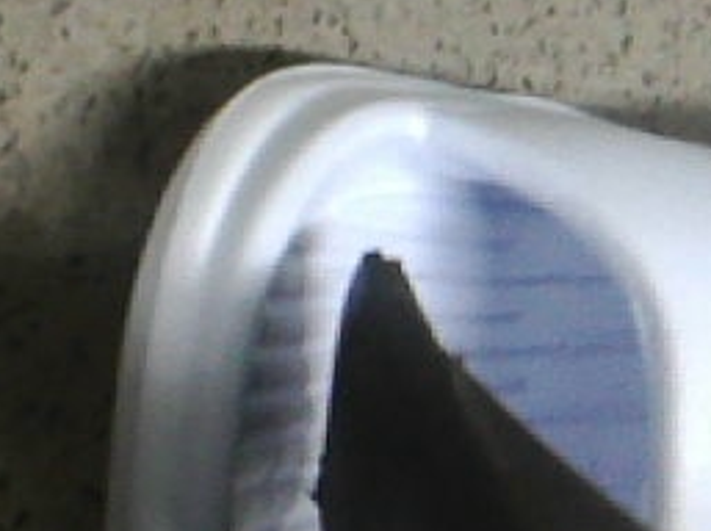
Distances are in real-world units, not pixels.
The spot at (34, 150) from the spot at (424, 214), distance? Use a full sentence. A straight line from the spot at (34, 150) to the spot at (424, 214) would be 0.044 meters long.
please estimate depth for the spot at (560, 167)
Use a full sentence. Judging by eye, the spot at (560, 167) is 0.140 meters from the camera.
Find the depth of the spot at (463, 327). Use a full sentence. The spot at (463, 327) has a depth from the camera of 0.159 meters.
Guess how far the spot at (336, 300) is from the lens. Tell me briefly. The depth of the spot at (336, 300) is 0.147 meters.
